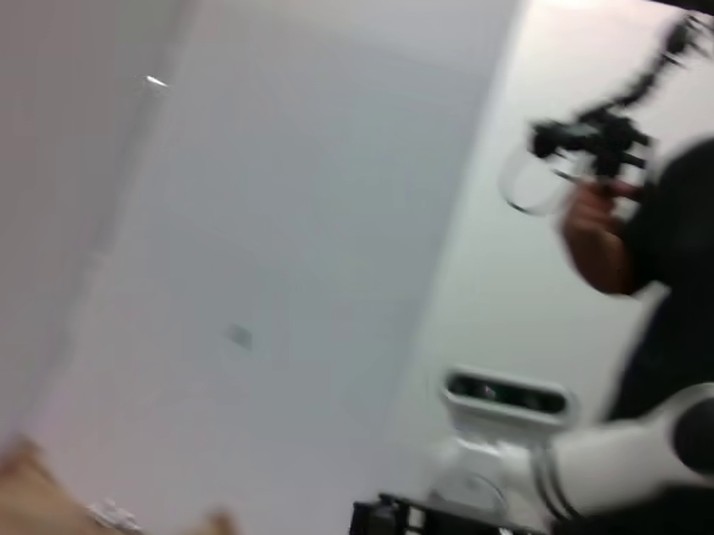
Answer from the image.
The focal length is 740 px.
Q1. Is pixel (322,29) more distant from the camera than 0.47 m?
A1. Yes.

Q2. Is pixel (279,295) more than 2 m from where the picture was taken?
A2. No.

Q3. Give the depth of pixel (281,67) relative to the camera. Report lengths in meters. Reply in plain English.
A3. Approximately 0.969 m.

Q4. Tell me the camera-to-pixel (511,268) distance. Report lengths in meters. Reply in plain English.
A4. Looks like 1.056 m.

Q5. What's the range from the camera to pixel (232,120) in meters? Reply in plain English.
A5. 0.952 m, roughly.

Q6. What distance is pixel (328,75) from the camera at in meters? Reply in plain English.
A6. 0.976 m from the camera.

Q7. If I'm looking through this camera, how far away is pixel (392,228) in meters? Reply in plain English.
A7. Approximately 0.973 m.

